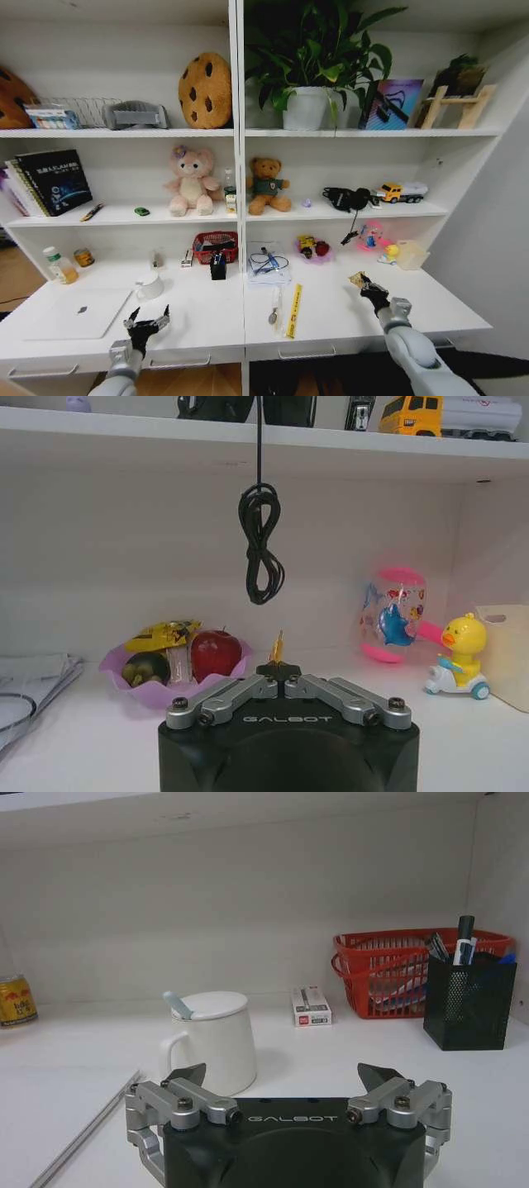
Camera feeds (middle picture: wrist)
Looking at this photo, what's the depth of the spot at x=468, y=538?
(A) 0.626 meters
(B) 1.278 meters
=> A
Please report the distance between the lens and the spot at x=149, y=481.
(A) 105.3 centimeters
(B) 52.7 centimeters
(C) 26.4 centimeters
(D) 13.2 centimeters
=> B
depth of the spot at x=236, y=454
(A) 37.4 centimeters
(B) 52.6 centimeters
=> A
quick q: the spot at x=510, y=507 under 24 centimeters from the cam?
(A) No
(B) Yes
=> A
